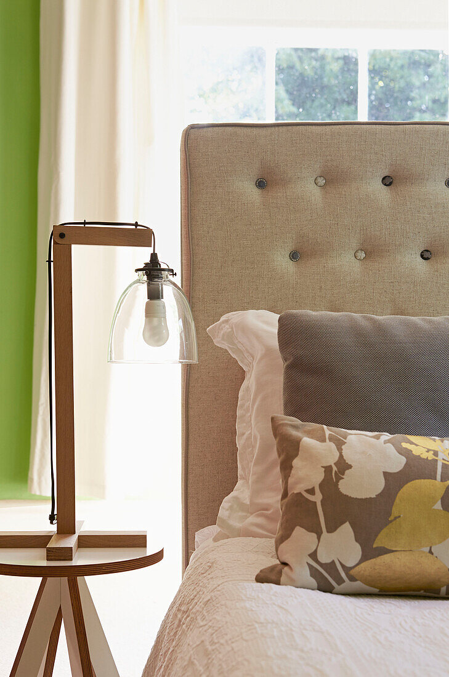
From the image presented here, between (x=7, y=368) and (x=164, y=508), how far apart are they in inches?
33.9

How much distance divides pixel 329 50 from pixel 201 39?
0.59 m

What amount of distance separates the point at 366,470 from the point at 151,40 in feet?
7.11

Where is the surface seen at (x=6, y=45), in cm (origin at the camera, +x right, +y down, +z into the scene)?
(-90, -121, 245)

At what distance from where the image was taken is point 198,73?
2.72 meters

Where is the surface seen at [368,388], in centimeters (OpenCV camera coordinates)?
(26, 9, 105)

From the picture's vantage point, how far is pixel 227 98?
8.92 ft

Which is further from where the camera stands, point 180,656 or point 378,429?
point 378,429

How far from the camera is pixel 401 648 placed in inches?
24.6

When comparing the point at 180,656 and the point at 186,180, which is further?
the point at 186,180

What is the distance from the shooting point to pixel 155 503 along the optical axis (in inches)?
95.5

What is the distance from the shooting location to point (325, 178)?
1.51m

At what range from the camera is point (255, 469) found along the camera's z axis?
1.14 m

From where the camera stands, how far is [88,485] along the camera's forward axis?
93.0 inches

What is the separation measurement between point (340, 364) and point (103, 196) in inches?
63.5

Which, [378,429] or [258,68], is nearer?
[378,429]

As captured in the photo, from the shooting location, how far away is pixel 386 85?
108 inches

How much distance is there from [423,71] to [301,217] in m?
1.72

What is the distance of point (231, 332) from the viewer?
1.27m

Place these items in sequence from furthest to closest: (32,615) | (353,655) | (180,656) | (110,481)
(110,481)
(32,615)
(180,656)
(353,655)

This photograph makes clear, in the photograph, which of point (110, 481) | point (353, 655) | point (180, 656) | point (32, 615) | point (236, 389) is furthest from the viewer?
point (110, 481)

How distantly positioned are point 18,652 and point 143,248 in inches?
64.6

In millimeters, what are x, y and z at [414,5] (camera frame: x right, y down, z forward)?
(830, -1457, 2605)
